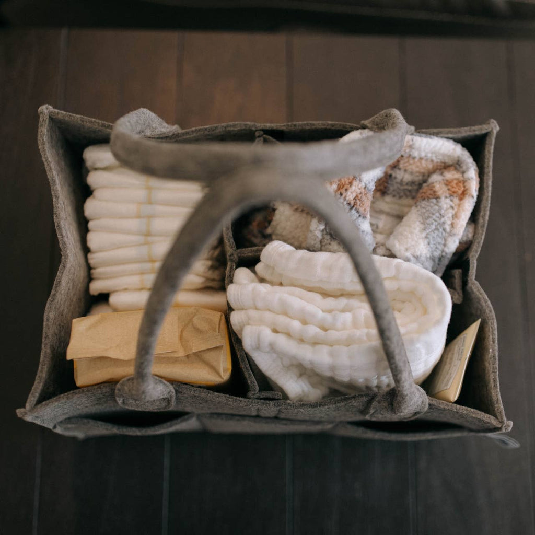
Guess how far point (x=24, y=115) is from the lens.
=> 30.4 inches
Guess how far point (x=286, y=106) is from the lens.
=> 30.7 inches
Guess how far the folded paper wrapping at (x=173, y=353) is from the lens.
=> 21.5 inches
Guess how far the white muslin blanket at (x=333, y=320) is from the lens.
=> 20.5 inches
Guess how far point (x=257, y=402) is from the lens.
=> 21.6 inches
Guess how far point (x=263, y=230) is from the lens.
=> 23.9 inches
